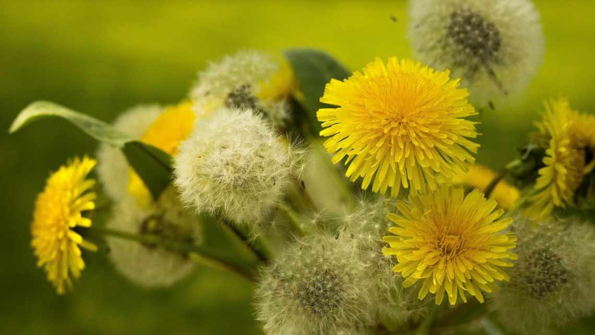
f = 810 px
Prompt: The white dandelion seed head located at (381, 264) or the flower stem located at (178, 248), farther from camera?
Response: flower stem

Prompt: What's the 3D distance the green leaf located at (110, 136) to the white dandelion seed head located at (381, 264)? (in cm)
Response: 9.0

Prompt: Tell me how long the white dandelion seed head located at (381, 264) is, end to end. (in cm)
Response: 3.5

